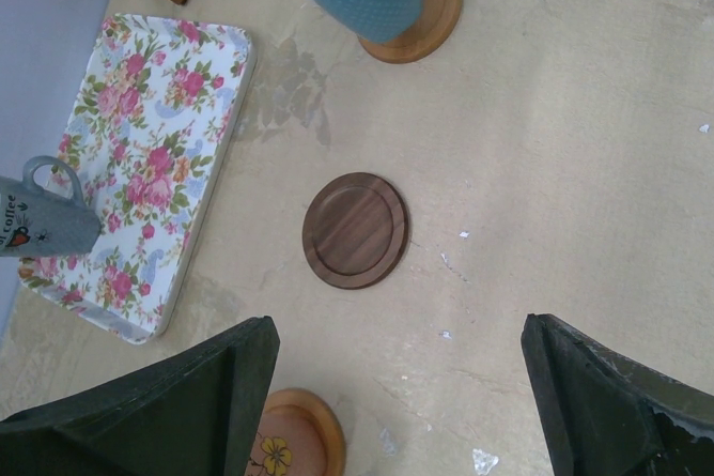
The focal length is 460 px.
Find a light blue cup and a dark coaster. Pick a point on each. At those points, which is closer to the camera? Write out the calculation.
Light blue cup: pixel (376, 10), depth ≈ 28.7 cm
Dark coaster: pixel (357, 223), depth ≈ 35.0 cm
Compare the depths: 28.7 < 35.0
Answer: light blue cup
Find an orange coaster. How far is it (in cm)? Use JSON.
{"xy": [417, 42], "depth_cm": 35.4}
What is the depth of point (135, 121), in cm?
45.7
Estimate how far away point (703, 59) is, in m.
0.288
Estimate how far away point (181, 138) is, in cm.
43.1
